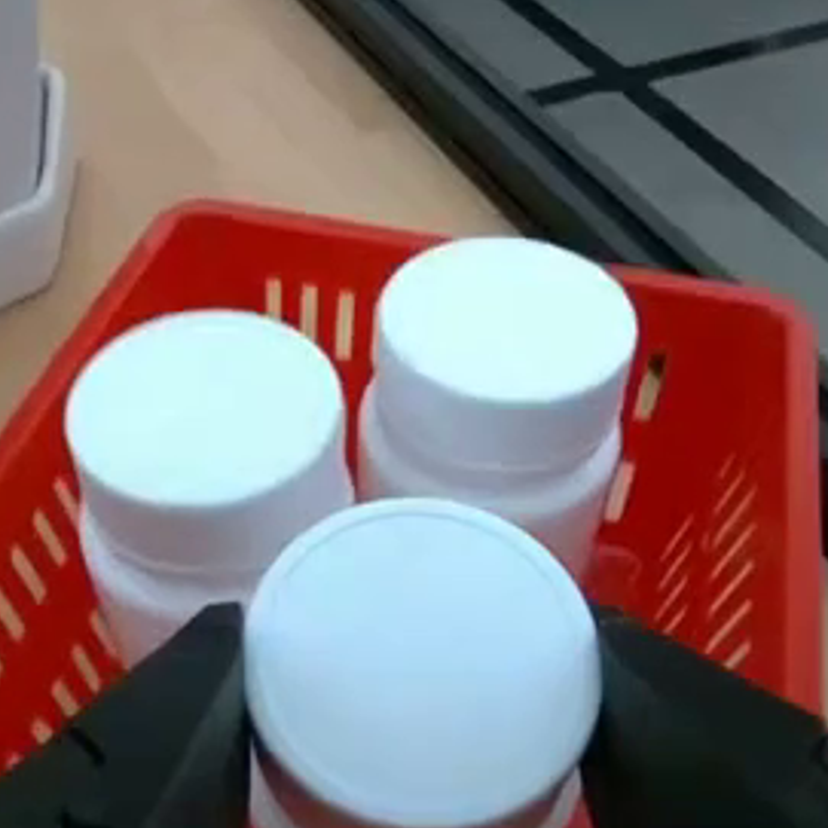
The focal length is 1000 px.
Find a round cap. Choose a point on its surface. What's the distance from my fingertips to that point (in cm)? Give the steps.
Where the fingertips would meet: pixel (407, 645), depth ≈ 10.9 cm
Round cap: pixel (417, 621), depth ≈ 9.5 cm
Forward = object depth − fingertip depth = 9.5 − 10.9 = -1.4 cm
Right of the fingertips ≈ 0.0 cm
Down from the fingertips ≈ -0.5 cm
Straight-line distance = √(forward² + right² + down²) = √((-1.4)² + 0.0² + (-0.5)²) = 1.5 cm
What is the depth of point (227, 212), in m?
0.17
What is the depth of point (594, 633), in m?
0.10
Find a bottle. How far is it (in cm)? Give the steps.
Pixel: (206, 404)
Opposite edges: (82, 514), (344, 412)
Span in pixels = √((344 − 82)² + (514 − 412)²) = 281 px
Physical span ≈ 3.5 cm
Depth = focal length × physical span ÷ span in pixels = 1000 × 3.5 ÷ 281 = 12.5 cm
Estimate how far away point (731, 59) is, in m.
1.97
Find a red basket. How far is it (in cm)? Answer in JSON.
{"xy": [728, 352], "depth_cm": 16.7}
